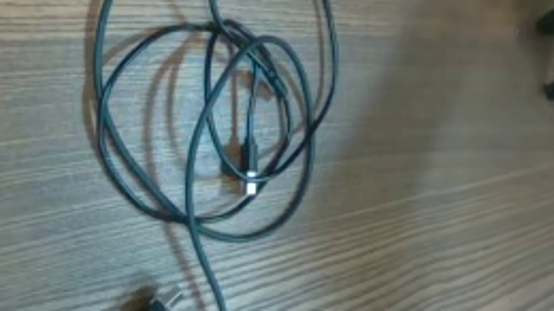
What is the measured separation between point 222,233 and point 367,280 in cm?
14.1

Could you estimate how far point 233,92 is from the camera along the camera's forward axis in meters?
0.39

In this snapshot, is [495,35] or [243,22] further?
[495,35]

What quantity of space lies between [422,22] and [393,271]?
0.601 feet

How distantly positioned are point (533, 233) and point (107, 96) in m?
0.48

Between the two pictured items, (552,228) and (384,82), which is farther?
(552,228)

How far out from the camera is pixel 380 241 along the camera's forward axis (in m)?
0.50

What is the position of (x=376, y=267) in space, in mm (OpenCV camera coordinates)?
(66, 77, 495)

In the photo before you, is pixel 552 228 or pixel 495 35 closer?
pixel 495 35

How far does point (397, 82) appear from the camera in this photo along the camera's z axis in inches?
20.01

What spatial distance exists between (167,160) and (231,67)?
0.218 ft

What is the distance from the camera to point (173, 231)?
363mm

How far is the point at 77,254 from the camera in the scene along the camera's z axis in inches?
12.58

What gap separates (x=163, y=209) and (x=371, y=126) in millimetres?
184

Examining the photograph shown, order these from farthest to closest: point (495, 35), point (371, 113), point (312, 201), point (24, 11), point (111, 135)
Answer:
point (495, 35)
point (371, 113)
point (312, 201)
point (111, 135)
point (24, 11)

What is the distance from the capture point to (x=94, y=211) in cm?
32.6

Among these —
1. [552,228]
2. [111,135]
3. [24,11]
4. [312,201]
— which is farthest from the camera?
[552,228]

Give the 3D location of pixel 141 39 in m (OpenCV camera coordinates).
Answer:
(-0.069, -0.059, 0.344)

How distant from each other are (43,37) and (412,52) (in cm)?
29.7

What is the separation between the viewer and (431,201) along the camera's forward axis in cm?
54.3

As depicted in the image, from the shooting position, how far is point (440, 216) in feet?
1.82

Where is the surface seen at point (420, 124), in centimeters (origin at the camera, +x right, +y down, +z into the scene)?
(10.3, -2.3, 53.0)

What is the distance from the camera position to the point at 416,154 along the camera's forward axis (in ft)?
1.73
